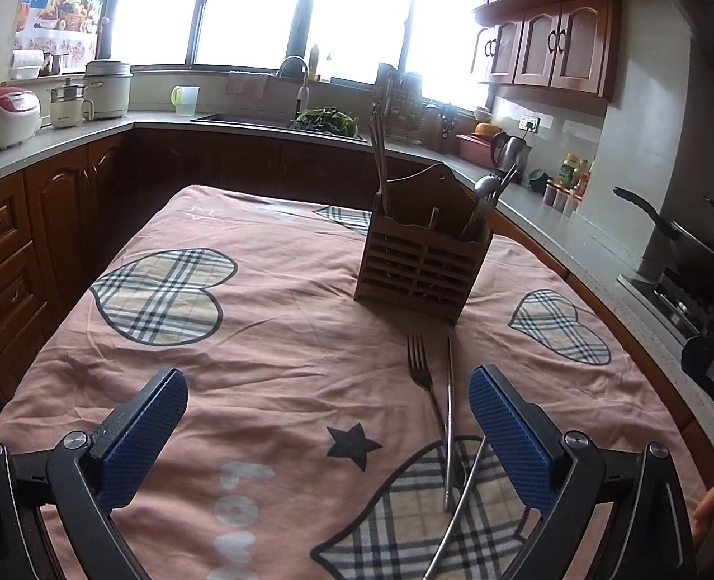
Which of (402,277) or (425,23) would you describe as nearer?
(402,277)

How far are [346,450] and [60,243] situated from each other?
1.213 meters

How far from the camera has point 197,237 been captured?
0.482 meters

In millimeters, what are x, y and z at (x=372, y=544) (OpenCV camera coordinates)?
(15, 175, 190)

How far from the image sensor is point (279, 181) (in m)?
1.430

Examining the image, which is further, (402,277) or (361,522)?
(402,277)

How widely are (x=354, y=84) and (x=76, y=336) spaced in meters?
2.009

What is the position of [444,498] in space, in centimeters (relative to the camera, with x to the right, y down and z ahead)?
(7.2, 16.4, 23.0)

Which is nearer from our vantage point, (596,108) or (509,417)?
(509,417)

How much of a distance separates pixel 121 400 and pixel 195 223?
37.1cm

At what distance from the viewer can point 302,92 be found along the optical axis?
5.178 ft

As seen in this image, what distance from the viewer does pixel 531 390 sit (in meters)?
0.355

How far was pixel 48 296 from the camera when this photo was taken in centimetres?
82.7

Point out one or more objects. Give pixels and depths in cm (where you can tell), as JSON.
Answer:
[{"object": "metal fork", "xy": [421, 376], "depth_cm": 34.6}, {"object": "kettle", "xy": [509, 151], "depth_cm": 146.8}, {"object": "sink", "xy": [250, 118]}, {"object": "pan", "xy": [704, 260]}, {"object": "pink cloth", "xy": [239, 339], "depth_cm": 32.9}, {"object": "wooden utensil holder", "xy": [421, 266], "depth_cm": 41.3}]

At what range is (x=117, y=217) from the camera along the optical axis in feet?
4.120

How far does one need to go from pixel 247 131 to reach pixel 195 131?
240mm

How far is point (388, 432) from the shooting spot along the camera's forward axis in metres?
0.277

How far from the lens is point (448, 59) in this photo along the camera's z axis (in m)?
1.827
